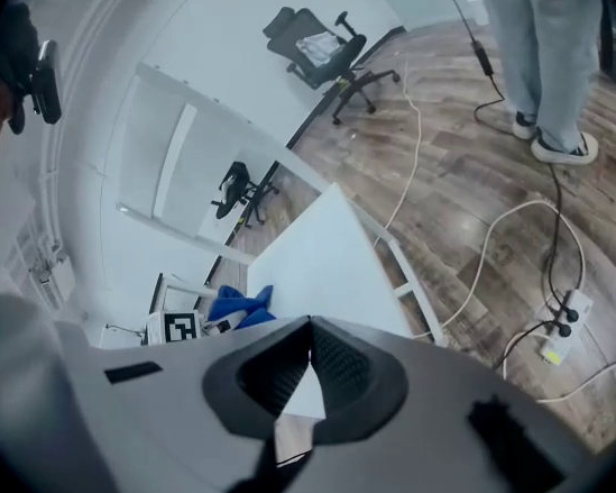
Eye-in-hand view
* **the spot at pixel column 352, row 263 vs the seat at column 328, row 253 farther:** the seat at column 328, row 253
